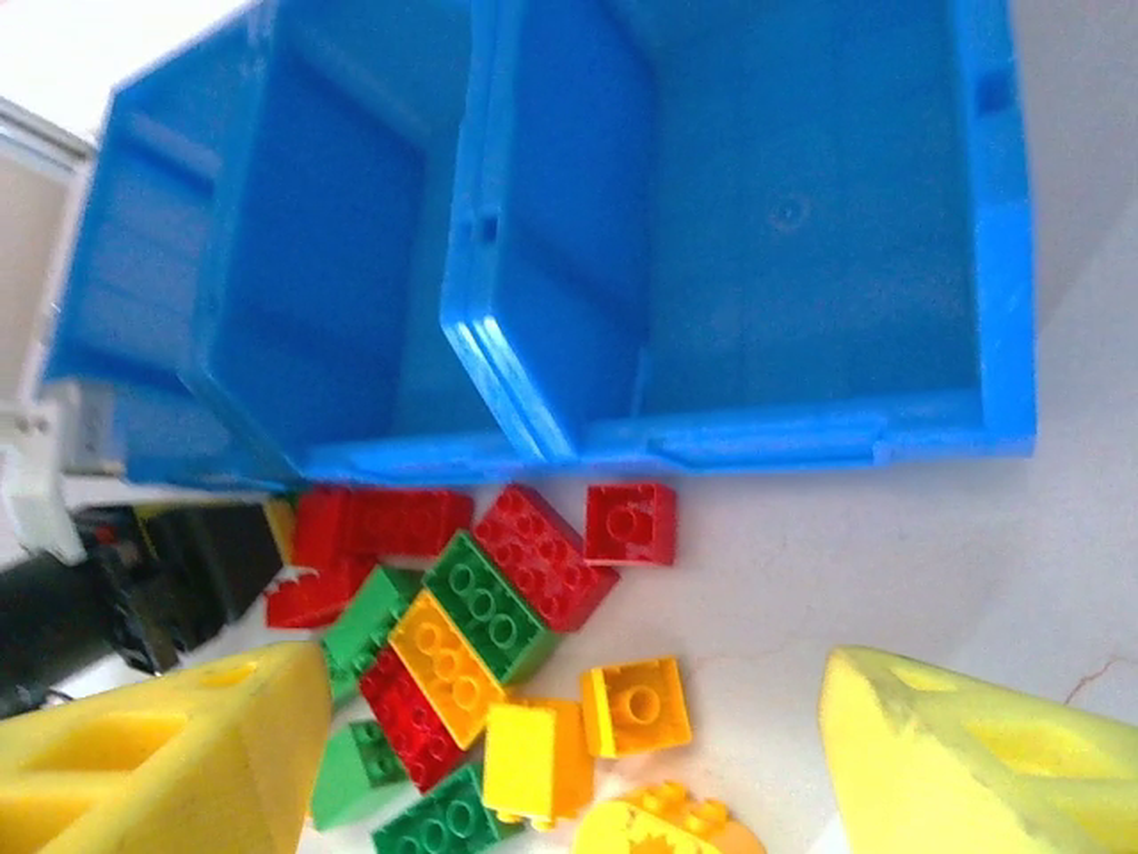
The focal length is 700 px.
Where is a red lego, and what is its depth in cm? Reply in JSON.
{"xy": [523, 534], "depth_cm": 30.1}
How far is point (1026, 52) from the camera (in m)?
0.260
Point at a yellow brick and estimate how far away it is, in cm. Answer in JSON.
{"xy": [448, 671], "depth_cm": 30.7}
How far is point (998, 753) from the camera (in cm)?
7.2
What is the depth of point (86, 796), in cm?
5.8
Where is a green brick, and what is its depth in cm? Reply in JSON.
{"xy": [500, 623], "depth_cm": 29.9}
